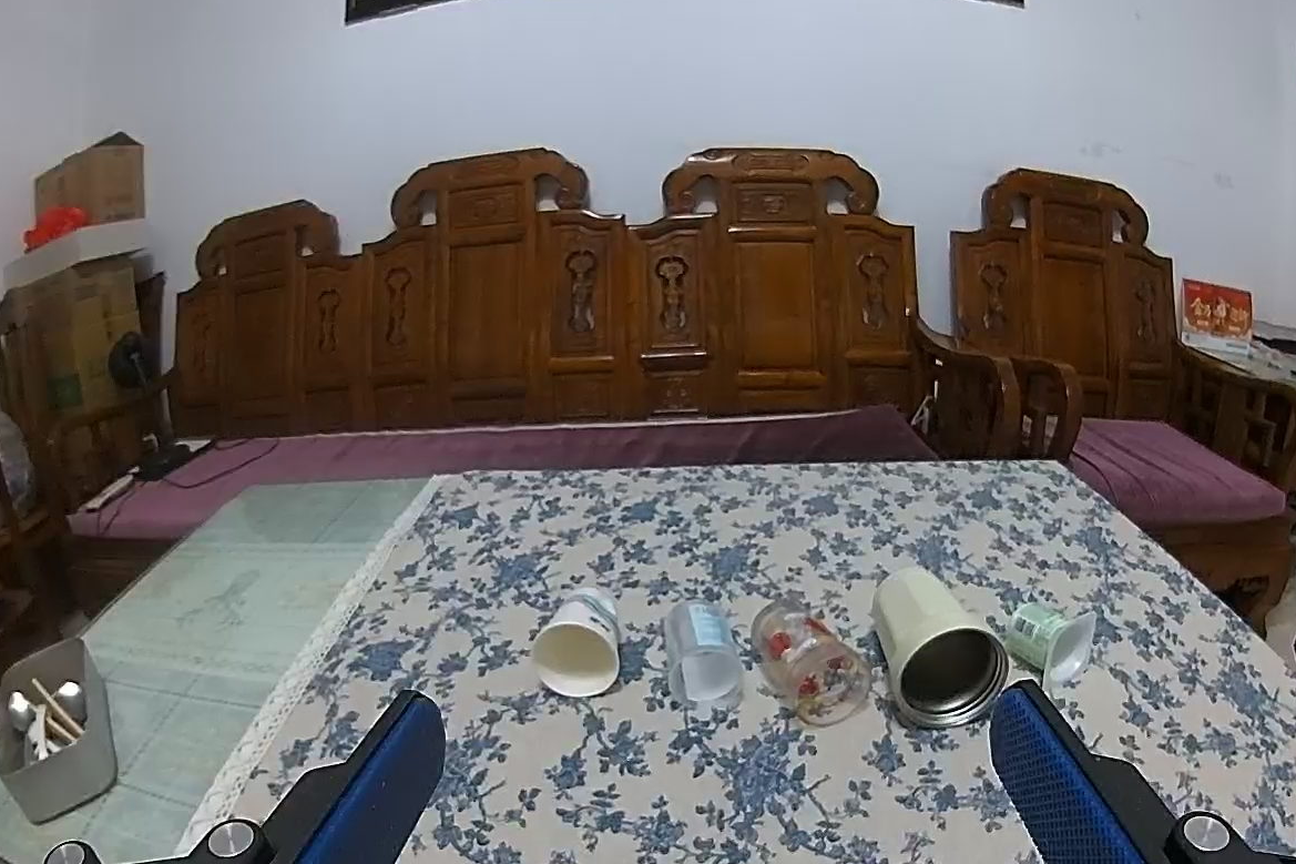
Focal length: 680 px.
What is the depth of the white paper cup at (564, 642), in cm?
55.0
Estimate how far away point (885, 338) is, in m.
1.603
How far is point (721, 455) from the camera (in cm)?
136.5
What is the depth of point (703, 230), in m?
1.553
